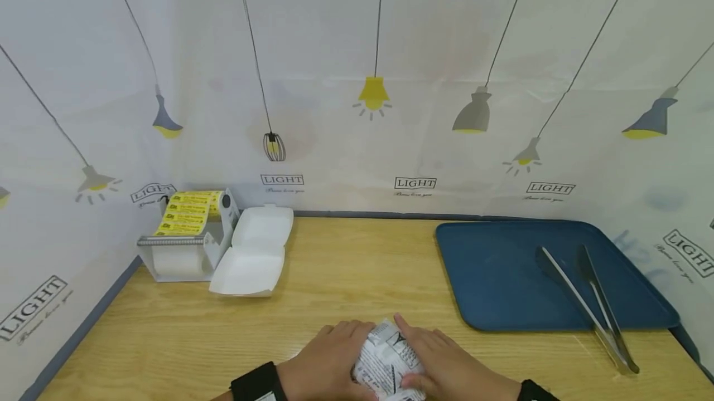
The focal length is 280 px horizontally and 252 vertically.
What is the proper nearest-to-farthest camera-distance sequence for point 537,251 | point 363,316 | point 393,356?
point 393,356
point 363,316
point 537,251

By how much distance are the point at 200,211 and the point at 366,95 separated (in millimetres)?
404

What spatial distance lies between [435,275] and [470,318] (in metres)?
0.105

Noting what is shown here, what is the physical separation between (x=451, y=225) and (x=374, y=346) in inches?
14.38

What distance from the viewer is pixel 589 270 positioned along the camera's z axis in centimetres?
52.5

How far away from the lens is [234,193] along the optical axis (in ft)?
2.091

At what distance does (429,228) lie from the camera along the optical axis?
658 mm

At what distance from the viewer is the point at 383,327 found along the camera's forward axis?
43.9cm

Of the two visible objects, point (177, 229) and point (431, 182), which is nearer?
point (177, 229)

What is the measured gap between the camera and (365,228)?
0.661 m

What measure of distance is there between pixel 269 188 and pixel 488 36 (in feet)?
1.687

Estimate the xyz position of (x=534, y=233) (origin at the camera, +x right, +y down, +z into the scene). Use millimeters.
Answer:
(411, 83, 647)

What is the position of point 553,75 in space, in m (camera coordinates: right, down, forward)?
(0.308, -0.217, 0.436)

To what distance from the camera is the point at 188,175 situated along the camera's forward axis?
1.936 ft

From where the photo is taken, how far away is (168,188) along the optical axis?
0.608 m

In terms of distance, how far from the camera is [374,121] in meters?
0.519

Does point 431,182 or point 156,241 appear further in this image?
point 431,182

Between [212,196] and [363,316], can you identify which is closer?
[363,316]

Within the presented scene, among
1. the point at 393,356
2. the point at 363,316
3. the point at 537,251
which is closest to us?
the point at 393,356

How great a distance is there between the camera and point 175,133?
0.512 metres

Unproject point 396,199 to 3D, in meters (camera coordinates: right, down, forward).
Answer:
(0.095, -0.002, 0.652)

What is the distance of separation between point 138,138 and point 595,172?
87.5cm

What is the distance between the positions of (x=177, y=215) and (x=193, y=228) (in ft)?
0.164
